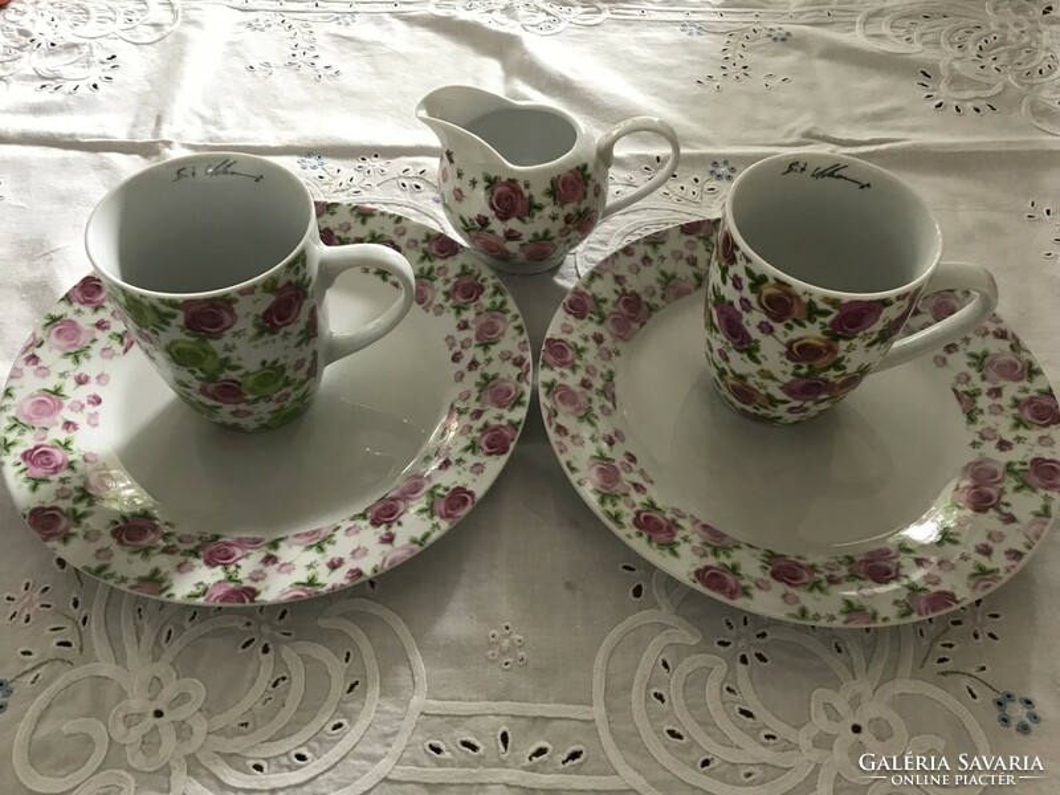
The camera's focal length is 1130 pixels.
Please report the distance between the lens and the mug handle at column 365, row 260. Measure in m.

approx. 0.44 m

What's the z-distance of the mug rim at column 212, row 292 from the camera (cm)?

approx. 40 cm

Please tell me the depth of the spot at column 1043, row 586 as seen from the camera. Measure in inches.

approx. 17 in

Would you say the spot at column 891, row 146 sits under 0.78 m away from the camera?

yes

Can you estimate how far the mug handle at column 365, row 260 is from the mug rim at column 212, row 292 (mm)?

approx. 65 mm

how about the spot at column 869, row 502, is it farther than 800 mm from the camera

no

